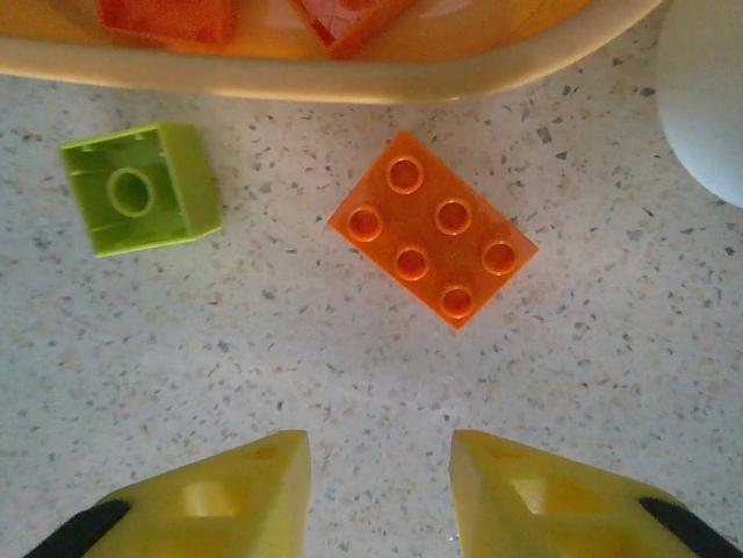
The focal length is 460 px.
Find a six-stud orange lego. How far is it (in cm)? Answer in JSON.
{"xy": [432, 238], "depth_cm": 12.1}
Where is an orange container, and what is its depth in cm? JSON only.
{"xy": [350, 81], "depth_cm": 7.2}
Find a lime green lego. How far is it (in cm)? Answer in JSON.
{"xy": [145, 187], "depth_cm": 13.0}
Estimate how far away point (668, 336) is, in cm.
14.1
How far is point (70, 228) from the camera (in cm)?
15.2
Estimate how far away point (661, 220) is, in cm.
13.1
